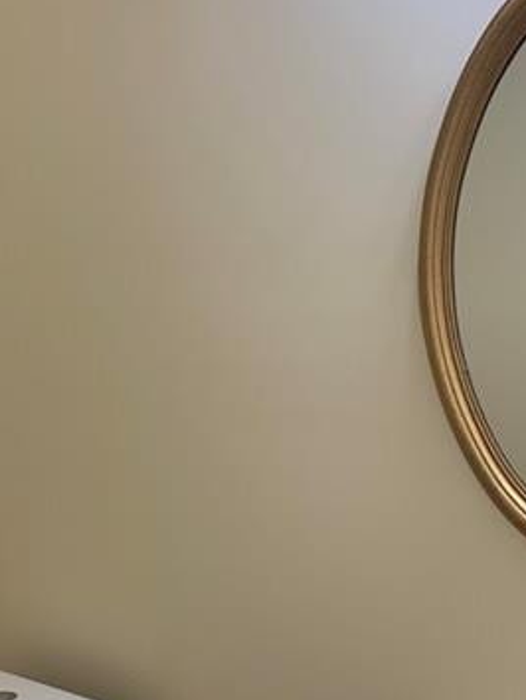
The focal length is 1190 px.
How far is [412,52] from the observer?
1.52 meters

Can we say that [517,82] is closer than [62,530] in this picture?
Yes

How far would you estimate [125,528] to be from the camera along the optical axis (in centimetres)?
193

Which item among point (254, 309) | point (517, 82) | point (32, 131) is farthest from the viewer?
point (32, 131)

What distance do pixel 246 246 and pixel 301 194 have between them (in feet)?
0.41

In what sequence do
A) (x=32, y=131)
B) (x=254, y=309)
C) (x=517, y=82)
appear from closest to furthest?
(x=517, y=82) → (x=254, y=309) → (x=32, y=131)

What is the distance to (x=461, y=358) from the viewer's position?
1483 millimetres

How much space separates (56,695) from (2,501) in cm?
39

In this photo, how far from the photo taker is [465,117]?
1.46 meters

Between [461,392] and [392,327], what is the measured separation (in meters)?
0.14

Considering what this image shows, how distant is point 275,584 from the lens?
1.72 m

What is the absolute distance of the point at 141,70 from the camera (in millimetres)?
1850

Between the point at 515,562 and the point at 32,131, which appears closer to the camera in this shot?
the point at 515,562

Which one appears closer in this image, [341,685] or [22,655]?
[341,685]

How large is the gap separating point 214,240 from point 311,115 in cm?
25

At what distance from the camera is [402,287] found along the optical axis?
1.55 meters

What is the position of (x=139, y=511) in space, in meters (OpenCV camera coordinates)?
(-0.20, 0.26, 1.91)

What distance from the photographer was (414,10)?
1.52 meters

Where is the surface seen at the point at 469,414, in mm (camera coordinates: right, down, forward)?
(257, 80, 1471)

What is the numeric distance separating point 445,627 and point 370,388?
1.08ft

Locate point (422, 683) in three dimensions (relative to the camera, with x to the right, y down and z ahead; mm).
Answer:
(212, 445, 1563)

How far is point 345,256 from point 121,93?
0.51 metres

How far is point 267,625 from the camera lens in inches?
68.3
